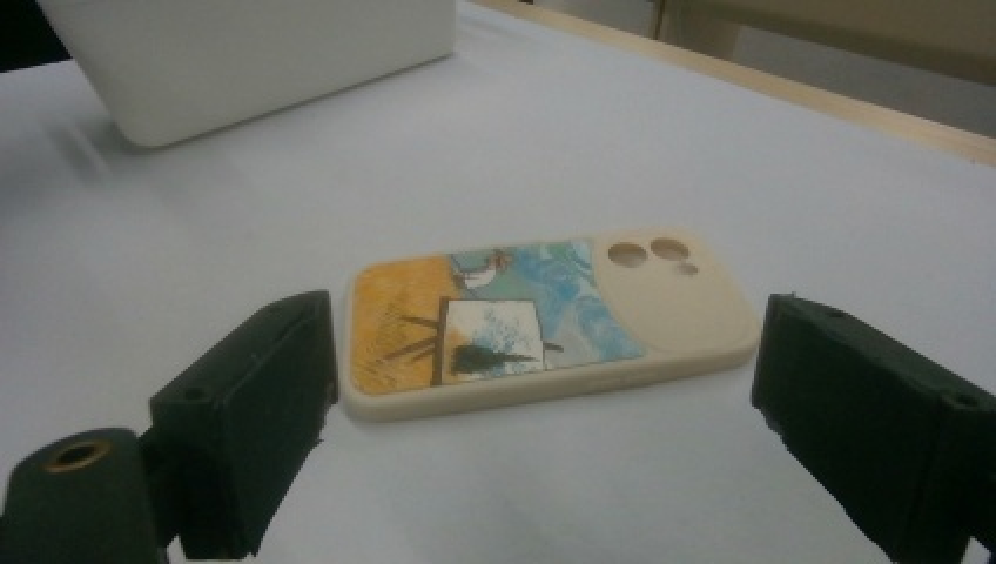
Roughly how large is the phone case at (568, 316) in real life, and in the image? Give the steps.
True size ≈ 16.6 cm
Edge pixels: (349, 346), (738, 293)
Size in pixels = √((738 − 349)² + (346 − 293)²) = 393 px
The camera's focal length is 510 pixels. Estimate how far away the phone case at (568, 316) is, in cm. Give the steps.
Distance from the camera = focal length × true size ÷ size in pixels = 510 × 16.6 ÷ 393 = 21.5 cm
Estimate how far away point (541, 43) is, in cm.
47.0
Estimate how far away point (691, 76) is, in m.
0.416
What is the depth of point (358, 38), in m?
0.378
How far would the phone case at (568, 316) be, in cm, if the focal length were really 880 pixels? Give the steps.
Distance from the camera = focal length × true size ÷ size in pixels = 880 × 16.6 ÷ 393 = 37.2 cm
